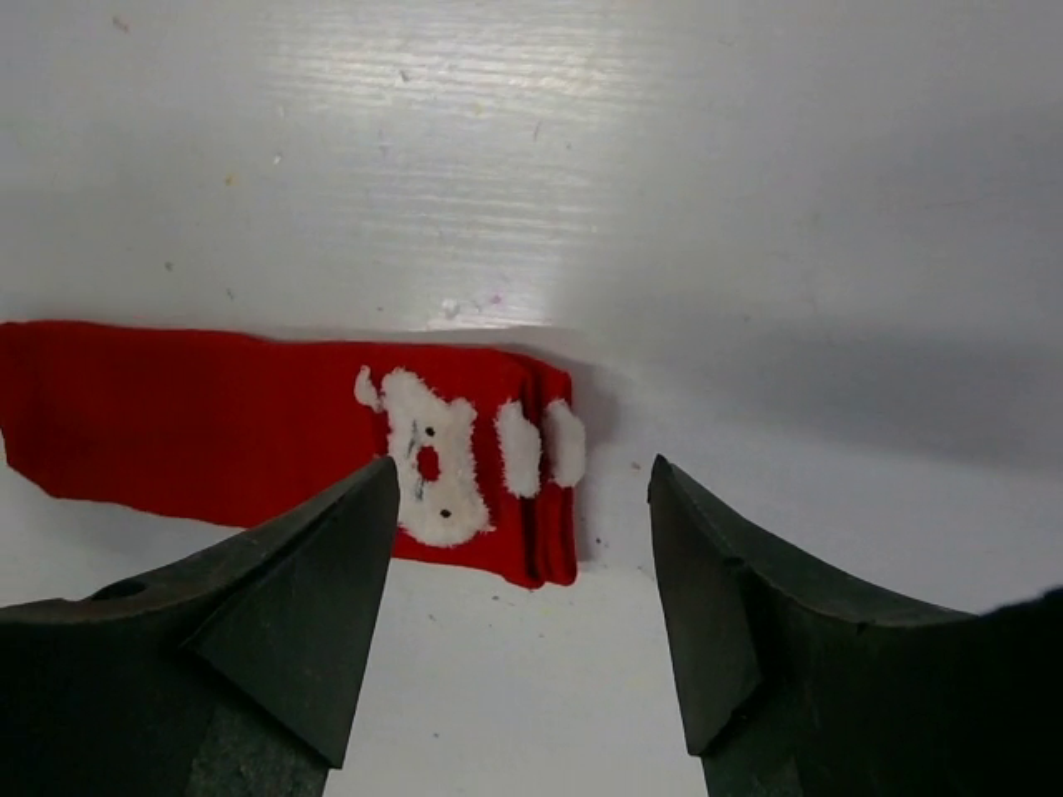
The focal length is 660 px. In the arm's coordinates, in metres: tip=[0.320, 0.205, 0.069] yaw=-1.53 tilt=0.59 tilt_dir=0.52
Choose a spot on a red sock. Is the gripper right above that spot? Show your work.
Red sock: at (220, 427)
Where the gripper would land: (585, 392)
Error right in the image ≈ -0.138 m
Error up in the image ≈ -0.026 m
Image right, in the arm's axes = (cos(yaw), sin(yaw)) = (cos(-1.53), sin(-1.53)) = (0.041, -0.999)
Image up, in the arm's axes = (-sin(yaw), cos(yaw)) = (0.999, 0.041)
Move = error right × image right + error up × image up = -0.138 × (0.041, -0.999) + (-0.026) × (0.999, 0.041) = (-0.032, 0.137) m
New position = tip + move = (0.320, 0.205) + (-0.032, 0.137) = (0.288, 0.342) m
Length of the move = √((-0.032)² + 0.137²) = 0.141 m
Lined up (within 0.02 m)? 0.141 ≥ 0.02, so no
